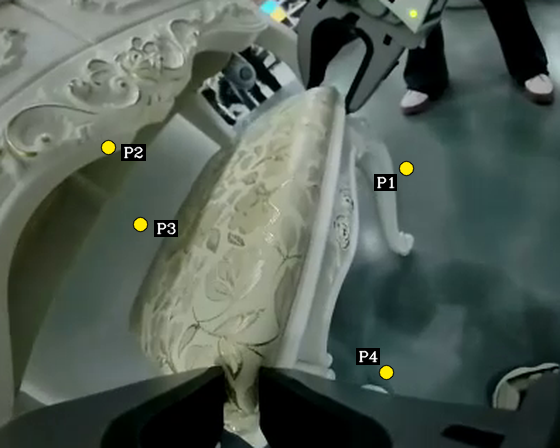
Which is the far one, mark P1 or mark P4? Mark P1, I'd say.
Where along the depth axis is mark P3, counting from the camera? Depth: 48.2 centimeters.
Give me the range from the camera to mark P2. It's 12.7 centimeters away.
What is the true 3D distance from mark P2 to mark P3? approx 42.7 centimeters
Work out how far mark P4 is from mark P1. The distance is about 57.1 centimeters.
